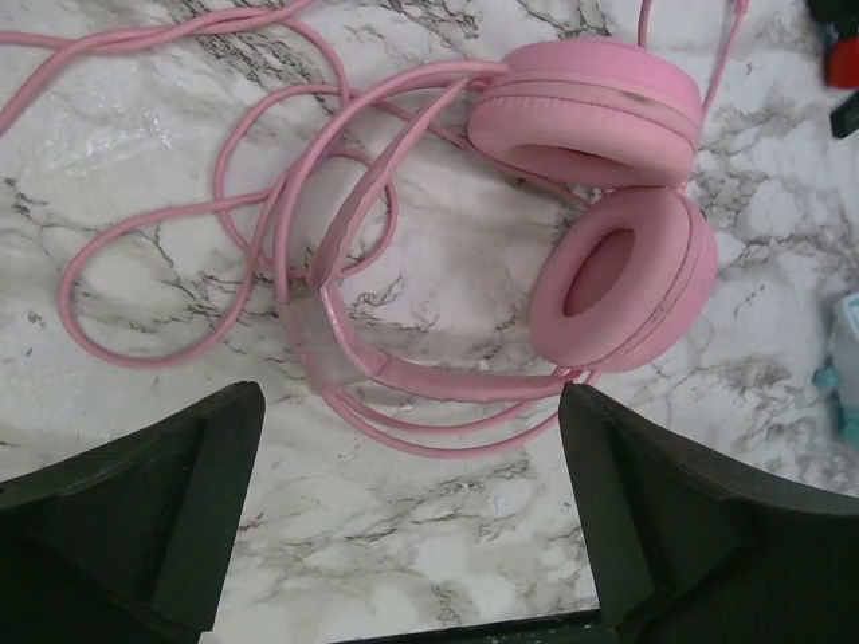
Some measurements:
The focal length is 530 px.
The straight-line distance between the gripper tips and the pink headphones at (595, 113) is 5.5 in.
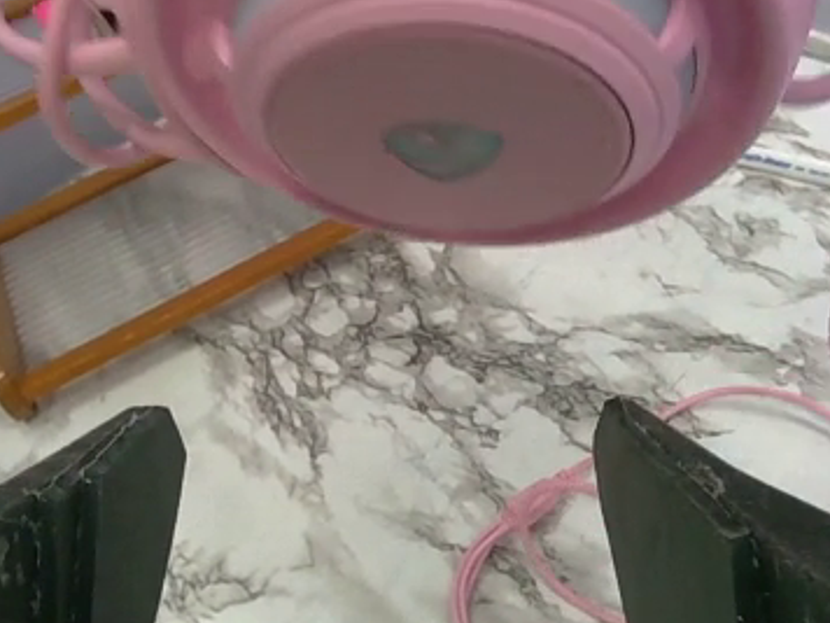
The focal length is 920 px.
The straight-line distance between the gripper tips and the marker at (796, 169) is 17.7 in.
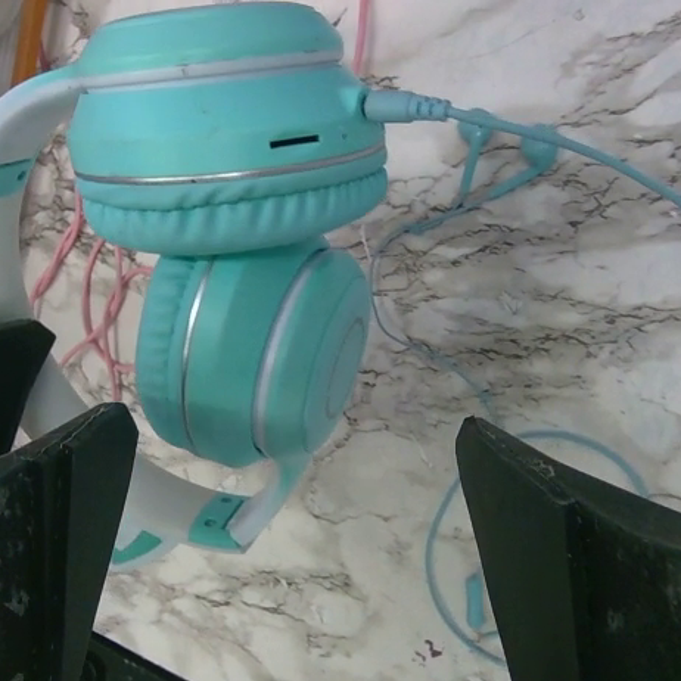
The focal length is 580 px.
The straight-line distance between the gripper tips and the ear cup at (263, 221) is 2.1 in.
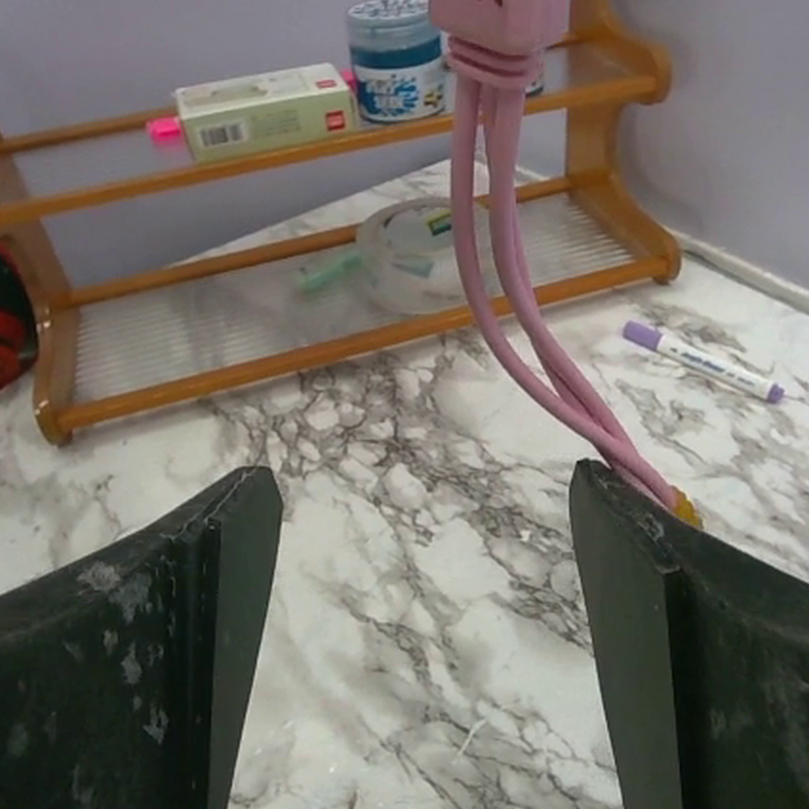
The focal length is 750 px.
The straight-line distance between the gripper tips and the purple marker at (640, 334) is 17.4 in.
